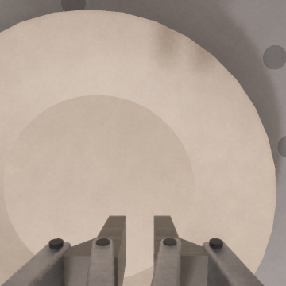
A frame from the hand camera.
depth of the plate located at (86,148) Roughly 22.1 cm.
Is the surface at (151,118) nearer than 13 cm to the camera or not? no
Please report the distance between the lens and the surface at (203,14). Estimated at 21.1 cm.
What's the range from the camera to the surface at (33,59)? 20.2 cm or so.
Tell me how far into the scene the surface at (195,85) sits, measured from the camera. I'd say 20.1 cm.
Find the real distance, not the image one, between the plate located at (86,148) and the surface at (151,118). About 4.6 cm, straight-line.
